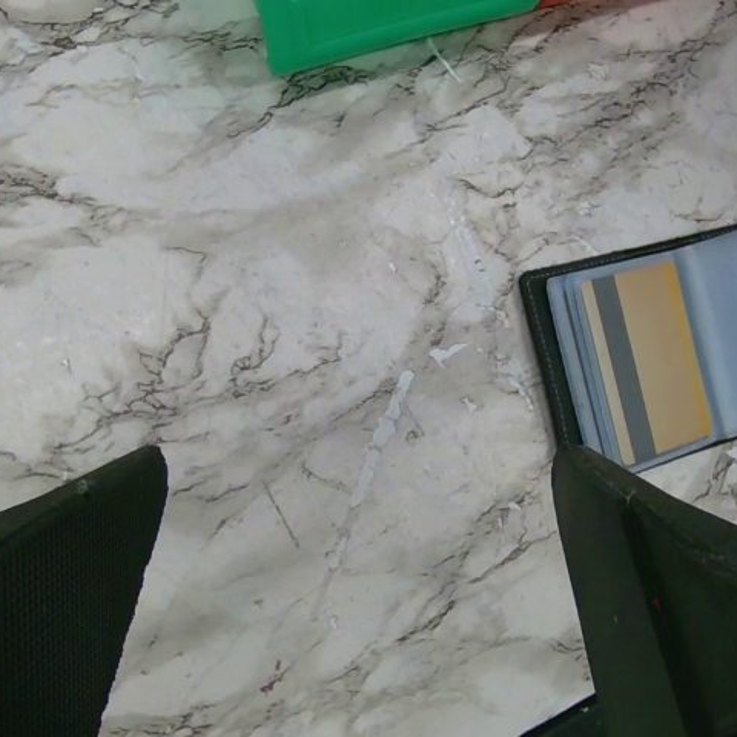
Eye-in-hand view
**Question:** In physical terms, which is narrower: the card holder seen at (676, 323) or the tan credit card?
**Answer:** The tan credit card

**Question:** answer left or right: which way must the card holder seen at (676, 323) move to be horizontally centred in the image?
**Answer:** Left

**Question:** Using the wrist camera's axes, express the position of the card holder seen at (676, 323) relative to the tan credit card seen at (636, 310) as left/right, up/down and forward/back distances.
**Answer:** Right 2.2 centimeters; down 0.5 centimeters; forward 0.7 centimeters

